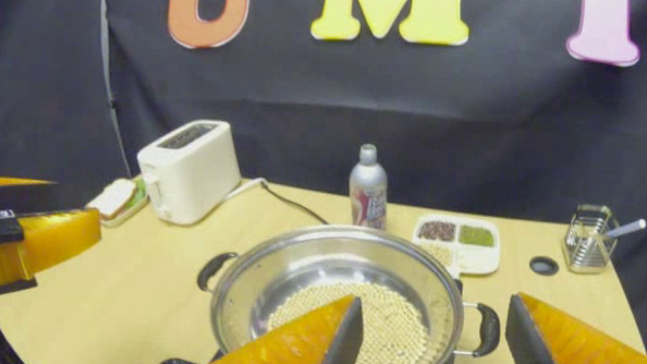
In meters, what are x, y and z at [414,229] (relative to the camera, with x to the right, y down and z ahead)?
(0.163, 0.100, 0.615)

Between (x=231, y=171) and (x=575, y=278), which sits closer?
(x=575, y=278)

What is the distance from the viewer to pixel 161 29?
2.562ft

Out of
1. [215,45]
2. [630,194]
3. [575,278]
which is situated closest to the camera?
[575,278]

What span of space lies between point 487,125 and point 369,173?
28.5cm

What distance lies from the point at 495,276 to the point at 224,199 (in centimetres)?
55.9

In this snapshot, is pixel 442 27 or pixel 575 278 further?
pixel 442 27

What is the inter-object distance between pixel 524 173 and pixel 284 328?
0.660 m

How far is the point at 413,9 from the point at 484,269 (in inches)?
21.99

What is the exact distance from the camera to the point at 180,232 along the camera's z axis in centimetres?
65.0

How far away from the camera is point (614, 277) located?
0.409m

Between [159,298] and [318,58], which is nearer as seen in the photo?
[159,298]

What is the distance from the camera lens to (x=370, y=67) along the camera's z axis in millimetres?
656

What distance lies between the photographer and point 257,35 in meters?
0.707

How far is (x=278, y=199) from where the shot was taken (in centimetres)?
74.2

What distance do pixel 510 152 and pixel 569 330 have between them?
0.616 metres

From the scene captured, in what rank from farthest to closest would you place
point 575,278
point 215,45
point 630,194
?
point 215,45 > point 630,194 > point 575,278

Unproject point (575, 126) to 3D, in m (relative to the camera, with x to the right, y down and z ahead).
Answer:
(0.487, -0.124, 0.541)

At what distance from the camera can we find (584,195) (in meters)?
0.587

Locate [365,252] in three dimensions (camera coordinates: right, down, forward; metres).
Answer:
(0.048, 0.098, 0.417)

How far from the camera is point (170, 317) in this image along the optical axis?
1.545ft

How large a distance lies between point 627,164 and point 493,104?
34.1cm

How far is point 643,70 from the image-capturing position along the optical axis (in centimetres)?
43.2
